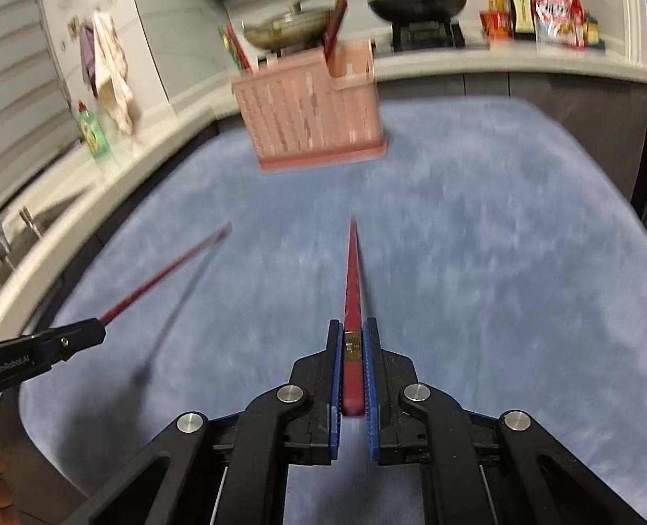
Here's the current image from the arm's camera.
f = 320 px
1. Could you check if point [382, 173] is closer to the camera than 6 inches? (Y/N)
N.
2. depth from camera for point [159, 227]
It's about 16.4 inches away.
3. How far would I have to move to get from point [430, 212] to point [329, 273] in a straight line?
Somewhere around 4.4 inches.
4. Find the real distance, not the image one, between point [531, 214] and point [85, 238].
24.8 inches or so.
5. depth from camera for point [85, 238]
Maybe 17.5 inches.
